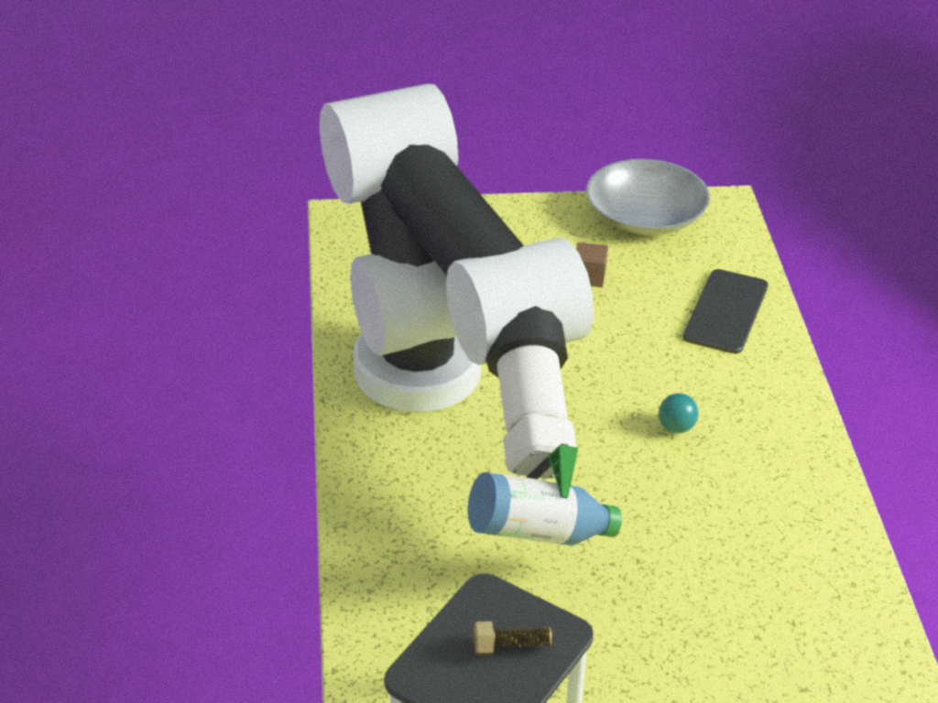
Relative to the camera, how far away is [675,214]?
2.095 m

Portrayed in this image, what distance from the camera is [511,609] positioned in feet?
4.652

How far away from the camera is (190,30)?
13.441ft

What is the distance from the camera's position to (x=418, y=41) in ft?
13.382

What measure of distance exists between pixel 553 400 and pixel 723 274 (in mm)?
471

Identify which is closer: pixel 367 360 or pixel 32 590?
pixel 367 360

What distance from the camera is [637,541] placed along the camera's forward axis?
5.462 feet

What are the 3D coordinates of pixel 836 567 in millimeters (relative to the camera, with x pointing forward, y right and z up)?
(1643, 355, -209)

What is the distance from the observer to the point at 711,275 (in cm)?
199.1

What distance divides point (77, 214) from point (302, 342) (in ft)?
2.093

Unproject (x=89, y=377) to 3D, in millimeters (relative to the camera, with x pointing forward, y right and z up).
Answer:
(3092, -691, -47)

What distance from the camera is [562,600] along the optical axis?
5.257 ft

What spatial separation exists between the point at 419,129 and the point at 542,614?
55.0 cm

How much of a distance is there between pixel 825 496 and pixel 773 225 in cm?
185.9

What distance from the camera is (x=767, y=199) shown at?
358.9cm

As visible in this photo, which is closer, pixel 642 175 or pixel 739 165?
pixel 642 175

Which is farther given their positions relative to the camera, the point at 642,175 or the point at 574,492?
the point at 642,175
